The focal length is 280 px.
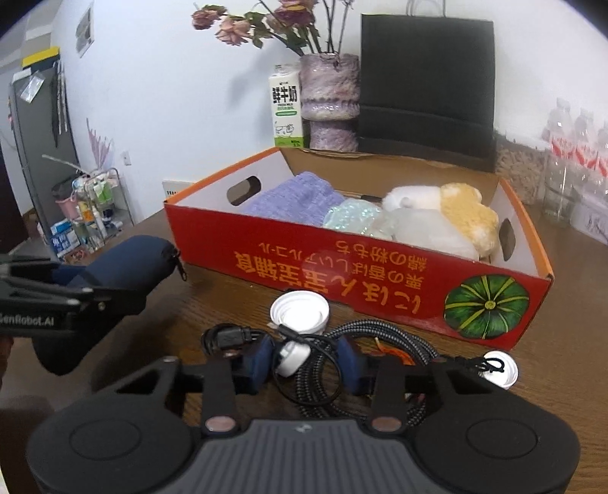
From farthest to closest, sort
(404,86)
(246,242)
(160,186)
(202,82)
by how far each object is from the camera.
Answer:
(160,186), (202,82), (404,86), (246,242)

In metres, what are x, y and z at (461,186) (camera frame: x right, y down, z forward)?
(0.176, -0.100, 0.273)

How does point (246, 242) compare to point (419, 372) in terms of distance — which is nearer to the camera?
point (419, 372)

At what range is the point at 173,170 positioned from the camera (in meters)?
1.08

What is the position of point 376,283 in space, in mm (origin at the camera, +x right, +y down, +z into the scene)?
(48, 6, 187)

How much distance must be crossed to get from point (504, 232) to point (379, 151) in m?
0.33

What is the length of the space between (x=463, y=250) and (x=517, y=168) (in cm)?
33.9

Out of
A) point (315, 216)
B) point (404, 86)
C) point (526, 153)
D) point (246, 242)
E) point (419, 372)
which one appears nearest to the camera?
point (419, 372)

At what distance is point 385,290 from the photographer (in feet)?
0.61

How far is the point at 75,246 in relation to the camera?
1819 mm

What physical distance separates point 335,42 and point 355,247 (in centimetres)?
50.9

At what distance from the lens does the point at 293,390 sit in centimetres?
16.0

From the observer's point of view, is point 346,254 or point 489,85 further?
point 489,85

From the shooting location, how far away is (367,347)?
0.616 feet

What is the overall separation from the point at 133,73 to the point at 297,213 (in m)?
1.29

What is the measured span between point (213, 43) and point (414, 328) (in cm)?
95.8

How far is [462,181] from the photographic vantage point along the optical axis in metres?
0.31

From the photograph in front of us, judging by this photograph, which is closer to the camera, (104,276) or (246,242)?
(104,276)

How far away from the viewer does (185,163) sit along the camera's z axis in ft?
3.33

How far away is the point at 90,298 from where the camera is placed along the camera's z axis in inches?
4.82

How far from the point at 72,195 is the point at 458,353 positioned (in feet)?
6.88

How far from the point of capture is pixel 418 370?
0.280 ft

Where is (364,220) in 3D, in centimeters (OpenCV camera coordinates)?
(4.7, -4.2, 21.6)
